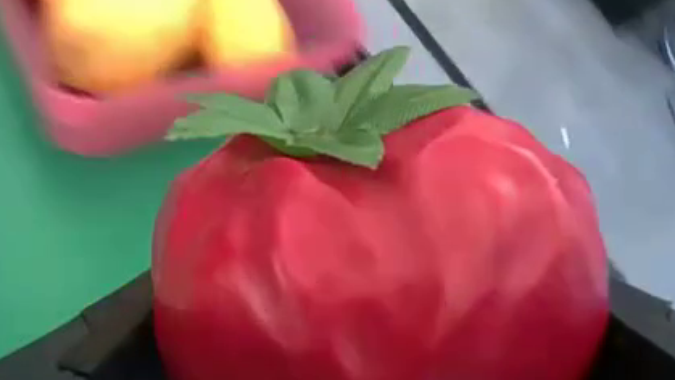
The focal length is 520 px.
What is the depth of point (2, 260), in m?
0.247
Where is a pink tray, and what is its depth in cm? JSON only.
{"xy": [99, 128], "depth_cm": 25.5}
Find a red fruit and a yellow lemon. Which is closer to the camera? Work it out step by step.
Red fruit: pixel (380, 301), depth ≈ 6.1 cm
Yellow lemon: pixel (245, 24), depth ≈ 29.7 cm
Compare the depths: 6.1 < 29.7
Closer: red fruit
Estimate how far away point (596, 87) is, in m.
2.120
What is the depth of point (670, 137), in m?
2.154
